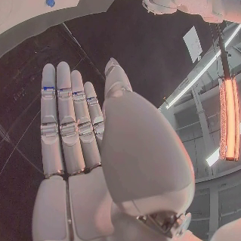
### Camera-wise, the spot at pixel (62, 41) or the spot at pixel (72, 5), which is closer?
spot at pixel (72, 5)

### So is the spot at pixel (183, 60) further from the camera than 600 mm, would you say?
yes

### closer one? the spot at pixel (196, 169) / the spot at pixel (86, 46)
spot at pixel (86, 46)

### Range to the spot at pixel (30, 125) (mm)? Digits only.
509

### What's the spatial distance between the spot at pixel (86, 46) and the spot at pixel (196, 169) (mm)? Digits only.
3160

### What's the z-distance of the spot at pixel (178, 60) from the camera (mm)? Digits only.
976

